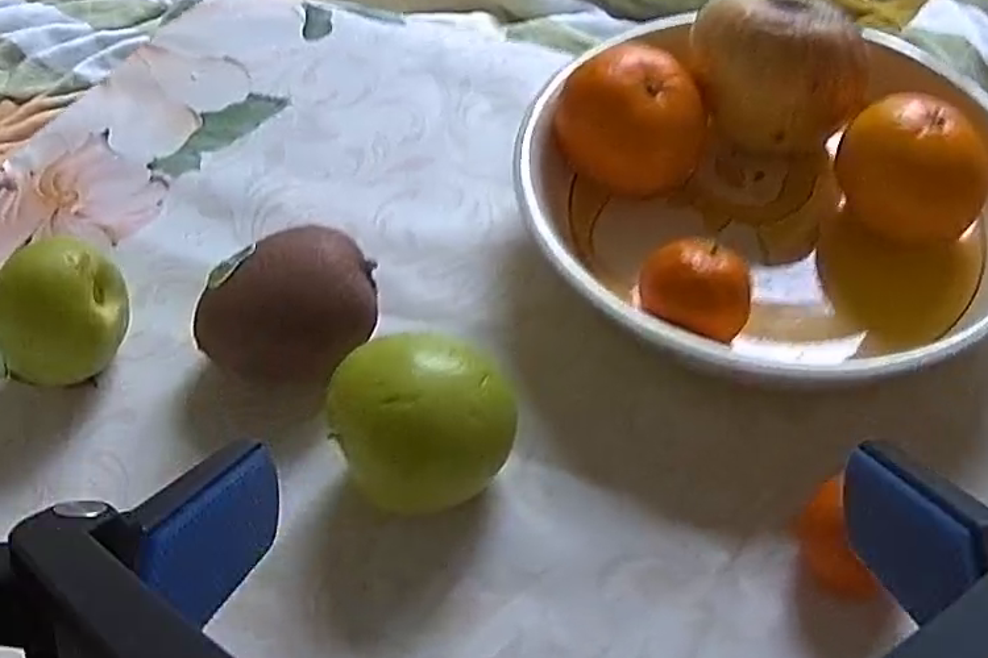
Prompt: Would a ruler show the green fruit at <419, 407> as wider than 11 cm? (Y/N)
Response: N.

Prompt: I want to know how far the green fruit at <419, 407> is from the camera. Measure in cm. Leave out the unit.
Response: 25.8

